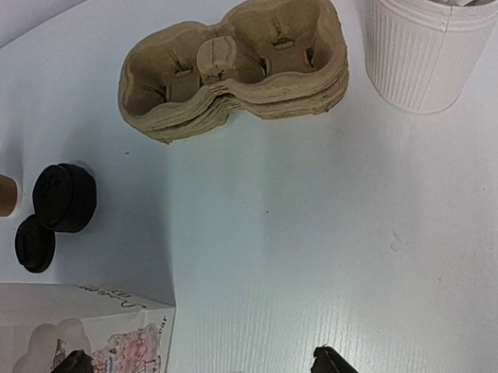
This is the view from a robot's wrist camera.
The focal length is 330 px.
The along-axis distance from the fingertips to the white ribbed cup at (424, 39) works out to 12.6 cm.
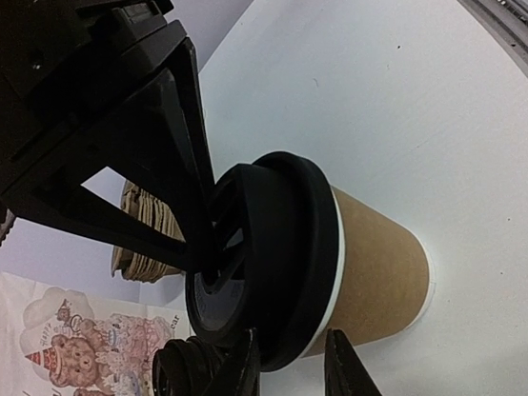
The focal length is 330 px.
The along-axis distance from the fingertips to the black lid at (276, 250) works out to 1.3 cm.
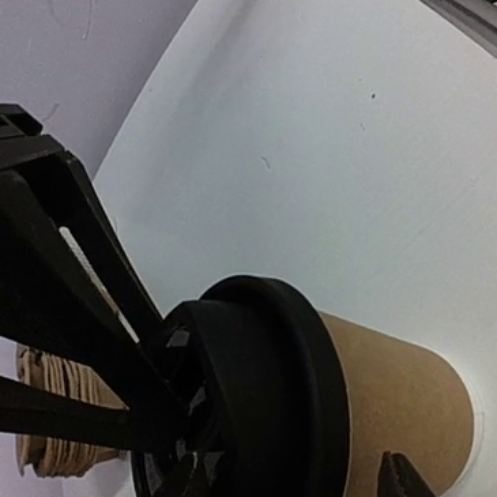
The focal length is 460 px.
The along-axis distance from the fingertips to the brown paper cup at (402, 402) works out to 3.0 cm.
